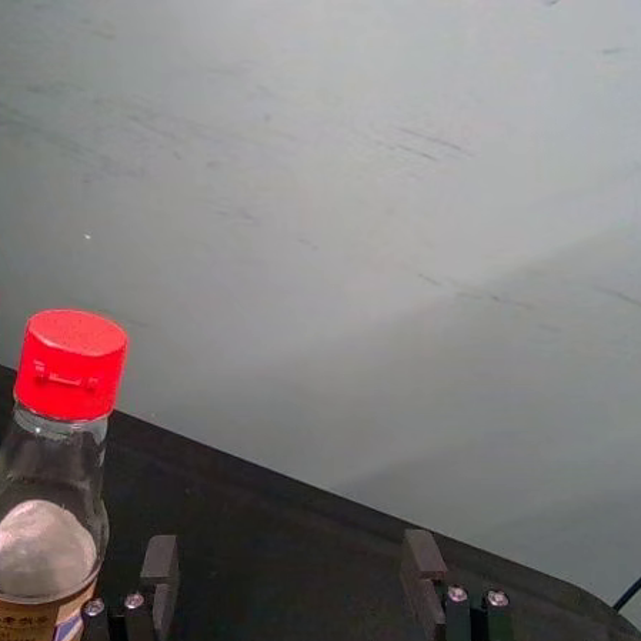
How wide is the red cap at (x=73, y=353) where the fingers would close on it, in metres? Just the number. 0.028
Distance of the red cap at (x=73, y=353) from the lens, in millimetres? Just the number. 154
